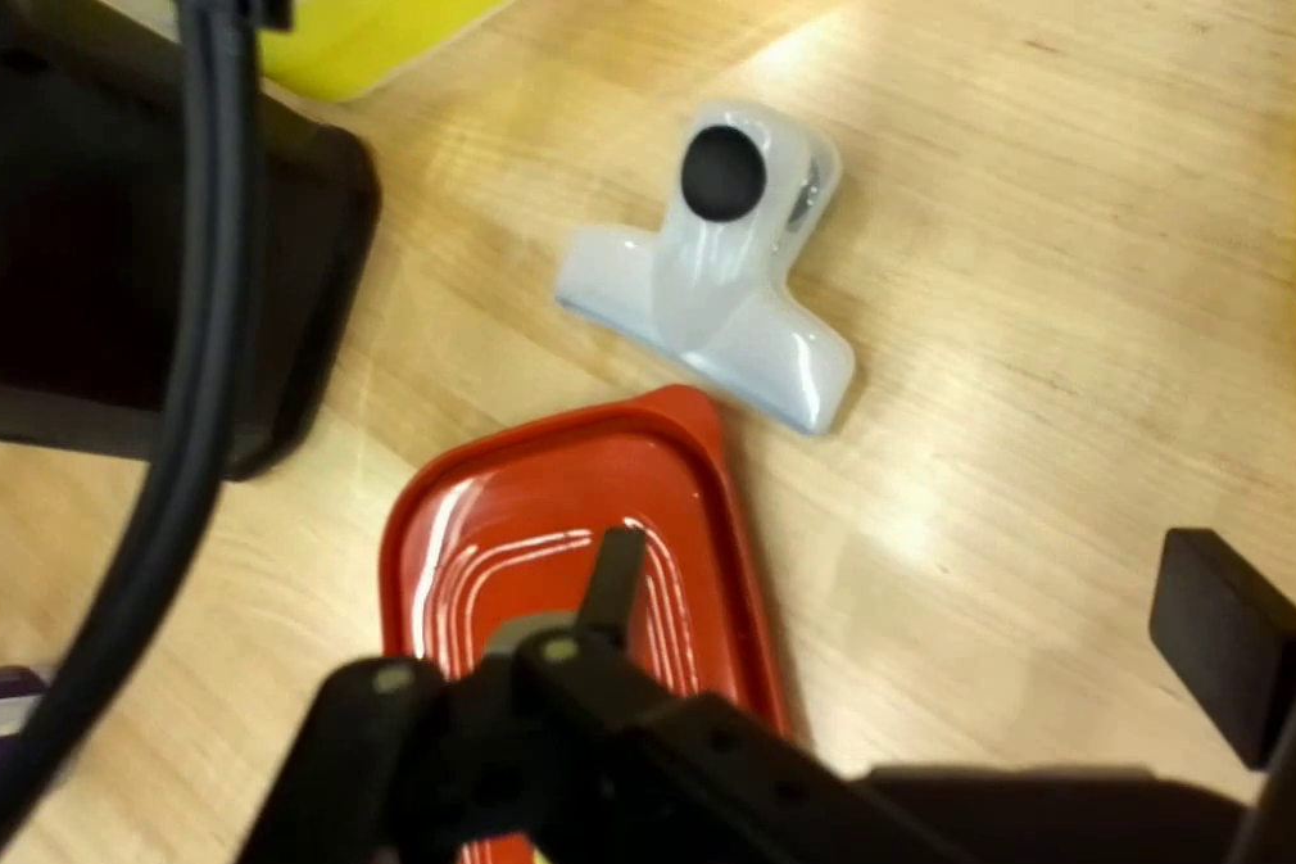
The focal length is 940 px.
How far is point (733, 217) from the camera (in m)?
0.227
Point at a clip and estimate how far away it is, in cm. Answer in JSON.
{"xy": [721, 289], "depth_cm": 23.6}
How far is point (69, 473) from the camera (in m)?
0.358
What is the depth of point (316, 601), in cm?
31.0
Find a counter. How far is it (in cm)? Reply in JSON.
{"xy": [1036, 358], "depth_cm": 23.4}
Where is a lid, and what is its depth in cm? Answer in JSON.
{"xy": [556, 501], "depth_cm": 27.3}
